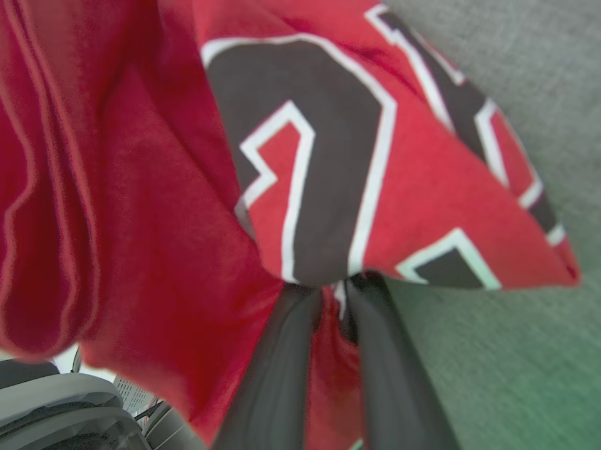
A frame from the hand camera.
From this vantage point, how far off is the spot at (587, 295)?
5.6 cm
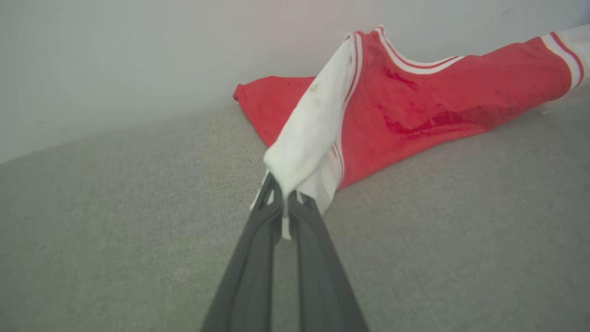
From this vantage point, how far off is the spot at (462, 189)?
19.9 cm
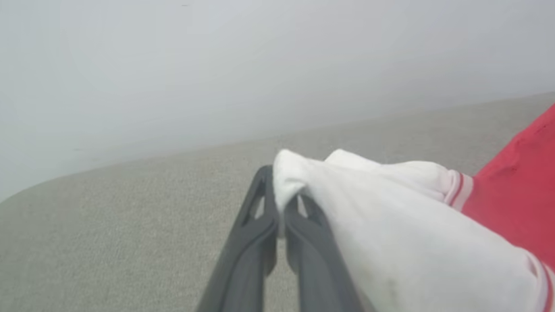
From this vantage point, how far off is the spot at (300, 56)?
60.6 cm
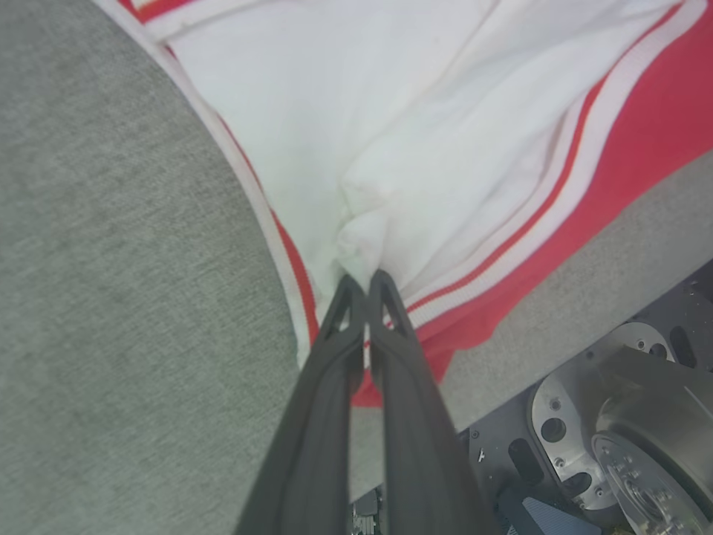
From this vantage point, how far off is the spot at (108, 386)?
11.7 cm
